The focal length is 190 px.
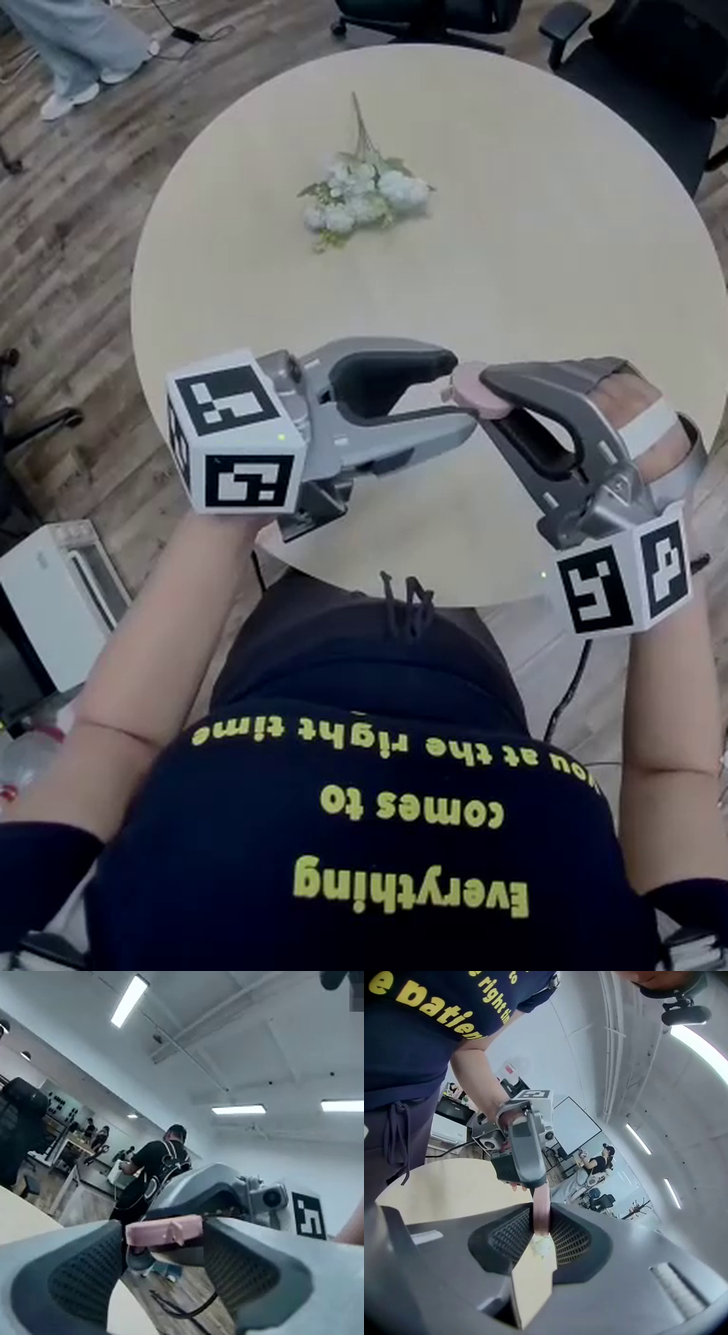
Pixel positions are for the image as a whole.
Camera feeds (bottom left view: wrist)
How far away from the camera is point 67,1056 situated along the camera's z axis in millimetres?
3038

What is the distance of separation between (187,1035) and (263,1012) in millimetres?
1456

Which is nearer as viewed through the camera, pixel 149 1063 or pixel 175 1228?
pixel 175 1228

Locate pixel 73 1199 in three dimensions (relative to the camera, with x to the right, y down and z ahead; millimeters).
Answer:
(-891, 412, 1398)

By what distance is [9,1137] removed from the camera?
0.957m

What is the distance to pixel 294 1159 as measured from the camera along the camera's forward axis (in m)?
3.535

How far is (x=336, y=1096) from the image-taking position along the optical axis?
242.4 cm

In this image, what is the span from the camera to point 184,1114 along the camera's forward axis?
4.871m

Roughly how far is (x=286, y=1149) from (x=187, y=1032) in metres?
3.072

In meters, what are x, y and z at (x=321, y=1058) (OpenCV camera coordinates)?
(1.977, -1.233, 2.104)

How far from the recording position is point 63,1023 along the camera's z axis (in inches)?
109.48

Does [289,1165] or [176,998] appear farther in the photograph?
[289,1165]

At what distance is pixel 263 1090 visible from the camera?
129.17 inches

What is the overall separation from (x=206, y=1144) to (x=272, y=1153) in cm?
194.2

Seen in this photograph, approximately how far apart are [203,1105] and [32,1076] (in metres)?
4.580

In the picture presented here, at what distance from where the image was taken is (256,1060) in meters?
2.810

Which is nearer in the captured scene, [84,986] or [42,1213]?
[42,1213]
